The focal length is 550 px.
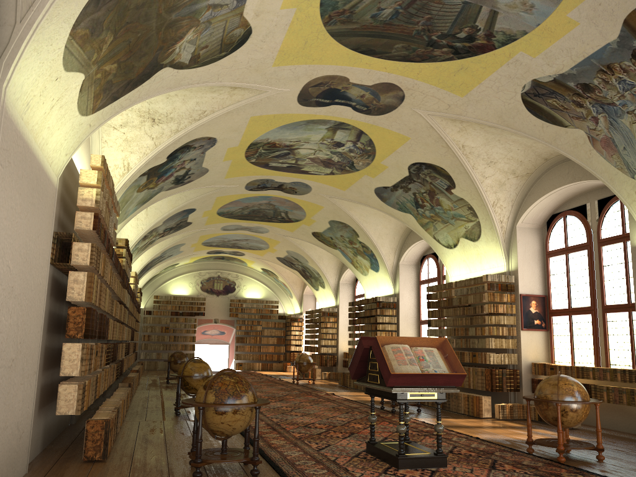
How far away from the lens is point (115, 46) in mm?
7219

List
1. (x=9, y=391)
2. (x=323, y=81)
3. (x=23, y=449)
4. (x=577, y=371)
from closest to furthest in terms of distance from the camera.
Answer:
(x=9, y=391) < (x=23, y=449) < (x=323, y=81) < (x=577, y=371)

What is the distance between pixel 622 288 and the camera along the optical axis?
12950 mm

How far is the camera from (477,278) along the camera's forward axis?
1574cm

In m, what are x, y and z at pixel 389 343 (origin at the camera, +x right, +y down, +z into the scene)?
(1.11, 1.47, 8.58)

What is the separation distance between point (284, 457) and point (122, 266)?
375 inches

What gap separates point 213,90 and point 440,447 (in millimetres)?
8155

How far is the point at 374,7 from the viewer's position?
9.30 metres

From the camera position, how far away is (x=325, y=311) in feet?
99.2

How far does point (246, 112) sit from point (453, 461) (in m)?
8.66

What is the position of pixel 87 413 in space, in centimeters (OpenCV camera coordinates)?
(-577, 411, 1381)

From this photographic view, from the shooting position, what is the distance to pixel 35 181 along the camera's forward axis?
6838 mm

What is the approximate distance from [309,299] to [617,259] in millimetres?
26200

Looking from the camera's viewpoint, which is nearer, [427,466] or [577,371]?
[427,466]

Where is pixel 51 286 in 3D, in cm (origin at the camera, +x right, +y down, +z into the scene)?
(-427, 59, 881)

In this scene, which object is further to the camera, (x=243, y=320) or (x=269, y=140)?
(x=243, y=320)

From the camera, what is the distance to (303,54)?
10616 millimetres

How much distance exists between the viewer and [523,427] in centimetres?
1308

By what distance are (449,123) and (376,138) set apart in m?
2.28

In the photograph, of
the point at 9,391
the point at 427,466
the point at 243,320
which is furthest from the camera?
the point at 243,320

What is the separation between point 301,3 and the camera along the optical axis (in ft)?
29.0

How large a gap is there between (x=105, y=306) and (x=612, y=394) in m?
11.1

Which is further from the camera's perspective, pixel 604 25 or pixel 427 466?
pixel 604 25
